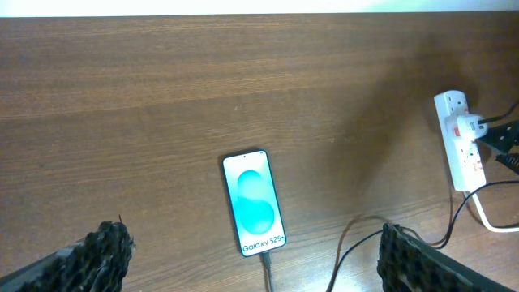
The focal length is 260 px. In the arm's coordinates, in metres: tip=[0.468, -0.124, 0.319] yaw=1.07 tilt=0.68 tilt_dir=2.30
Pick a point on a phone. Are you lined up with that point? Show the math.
Phone: pixel (253, 197)
Spot straight below the gripper: (204, 204)
Error right in the image: about 0.076 m
Error up in the image: about 0.012 m
Image right, in the arm's axes = (cos(yaw), sin(yaw)) = (cos(1.07), sin(1.07)) = (0.480, 0.877)
Image up, in the arm's axes = (-sin(yaw), cos(yaw)) = (-0.877, 0.480)
Move = error right * image right + error up * image up = 0.076 * (0.480, 0.877) + 0.012 * (-0.877, 0.480) = (0.026, 0.072) m
Goal = tip + move = (0.468, -0.124) + (0.026, 0.072) = (0.494, -0.052) m
Distance to move = sqrt(0.026^2 + 0.072^2) = 0.077 m
Lined up (within 0.02 m)? 0.077 >= 0.02, so no
